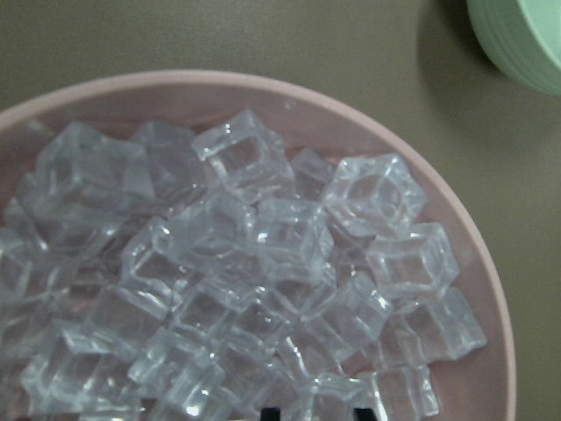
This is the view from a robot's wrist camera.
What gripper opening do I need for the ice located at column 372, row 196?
1.3 inches.
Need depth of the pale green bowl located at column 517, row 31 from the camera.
7.9 inches.
